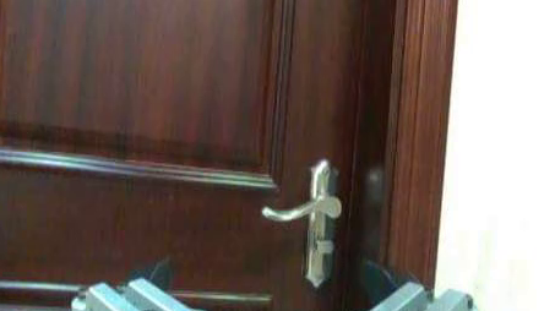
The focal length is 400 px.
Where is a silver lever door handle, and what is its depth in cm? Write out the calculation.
Location: (328, 205)
Opposite edges: (262, 211), (340, 206)
Apparent span = sqrt((340 - 262)^2 + (211 - 206)^2) = 78 px
True span: about 11.0 cm
Distance from the camera = focal length * true span / apparent span = 400 * 11.0 / 78 = 56.4 cm
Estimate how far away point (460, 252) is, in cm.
53.6
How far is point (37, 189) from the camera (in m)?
0.531
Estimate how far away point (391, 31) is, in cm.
53.7
